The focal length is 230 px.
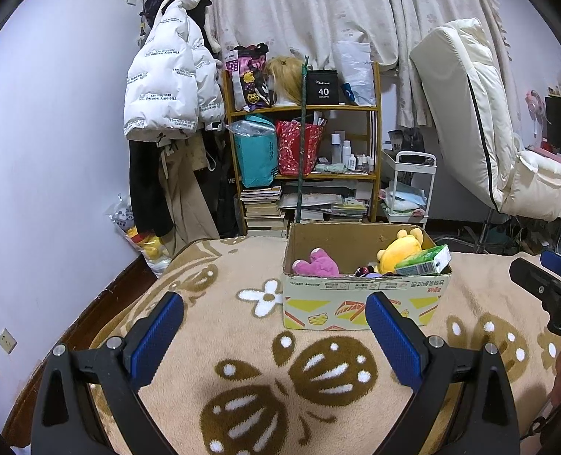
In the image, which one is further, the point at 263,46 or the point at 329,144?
the point at 329,144

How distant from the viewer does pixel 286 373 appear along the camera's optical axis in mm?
258

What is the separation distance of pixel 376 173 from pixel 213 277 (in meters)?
0.866

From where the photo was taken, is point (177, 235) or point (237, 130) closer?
point (237, 130)

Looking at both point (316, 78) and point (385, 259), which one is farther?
point (316, 78)

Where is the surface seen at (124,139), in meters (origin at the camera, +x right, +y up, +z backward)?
(-0.831, 0.477, -0.936)

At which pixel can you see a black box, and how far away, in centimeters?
[322,88], 85.1 centimeters

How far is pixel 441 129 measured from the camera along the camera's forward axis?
2.650ft

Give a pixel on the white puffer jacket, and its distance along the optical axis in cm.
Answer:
[167, 89], 61.1 cm

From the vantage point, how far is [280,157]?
1.023 m

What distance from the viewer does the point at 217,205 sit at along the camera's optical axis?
1211mm

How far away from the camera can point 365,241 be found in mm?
392

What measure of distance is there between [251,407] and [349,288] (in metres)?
0.198

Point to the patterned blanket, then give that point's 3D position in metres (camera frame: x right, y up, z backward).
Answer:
(248,375), at (-0.041, -0.198, -0.254)

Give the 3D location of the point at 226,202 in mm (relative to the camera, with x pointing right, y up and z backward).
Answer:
(-294, 135, -1207)

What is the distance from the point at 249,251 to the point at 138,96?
2.134ft

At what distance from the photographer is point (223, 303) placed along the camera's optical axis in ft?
1.242

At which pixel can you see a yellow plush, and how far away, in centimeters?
[398,251], 34.0 centimeters

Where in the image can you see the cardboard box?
[362,302]

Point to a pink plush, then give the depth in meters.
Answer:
(316, 264), 0.348 meters

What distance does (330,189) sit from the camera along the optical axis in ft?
3.703

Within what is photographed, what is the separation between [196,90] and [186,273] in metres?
0.664

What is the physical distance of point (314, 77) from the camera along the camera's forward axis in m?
0.831
